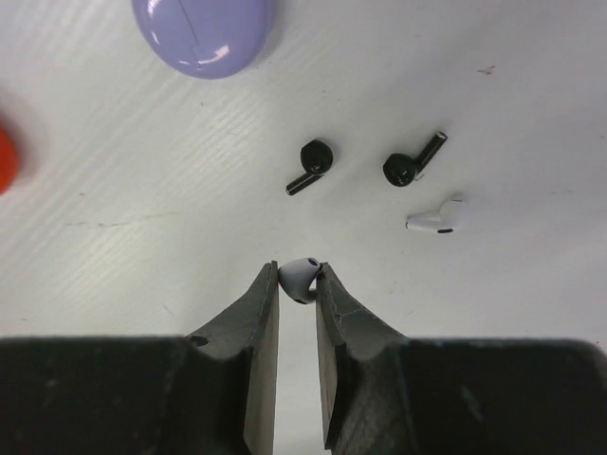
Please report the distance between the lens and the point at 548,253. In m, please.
Looks like 0.218 m.

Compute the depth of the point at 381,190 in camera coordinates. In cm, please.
It's roughly 19.2 cm from the lens.

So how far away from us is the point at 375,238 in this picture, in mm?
Estimated at 211 mm.

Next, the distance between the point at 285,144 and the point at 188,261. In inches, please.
Estimated: 3.8 in.

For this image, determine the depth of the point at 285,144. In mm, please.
Looks like 177 mm.

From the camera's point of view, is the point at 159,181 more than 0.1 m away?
Yes.

